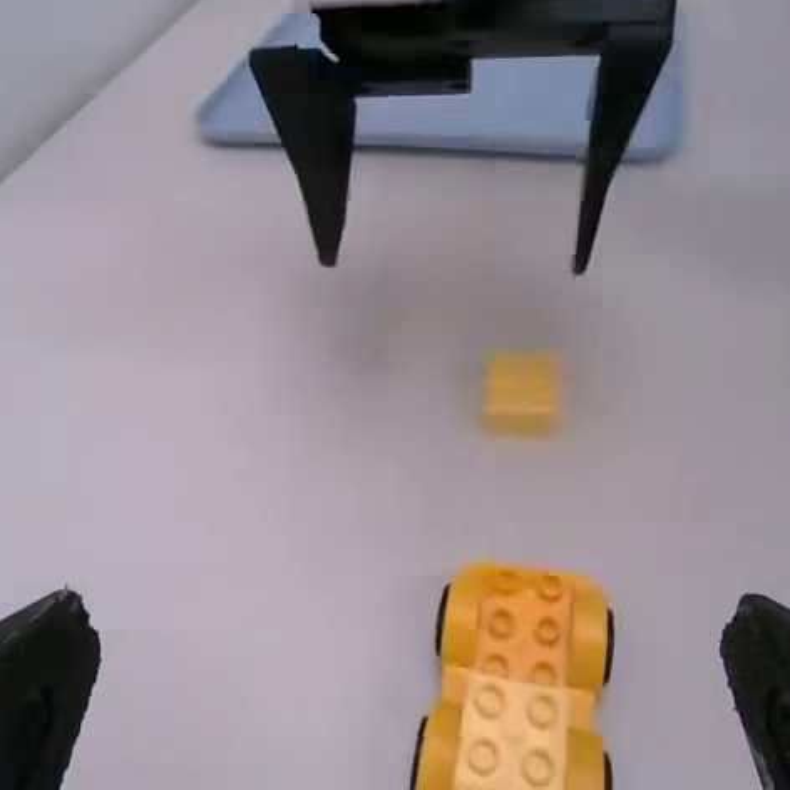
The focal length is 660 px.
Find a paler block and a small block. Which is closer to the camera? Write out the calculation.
Paler block: at (511, 728), depth ≈ 19.5 cm
Small block: at (521, 394), depth ≈ 30.3 cm
Compare the depths: 19.5 < 30.3
Closer: paler block
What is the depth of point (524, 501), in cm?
29.0
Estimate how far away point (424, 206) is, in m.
0.440
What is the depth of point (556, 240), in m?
0.405
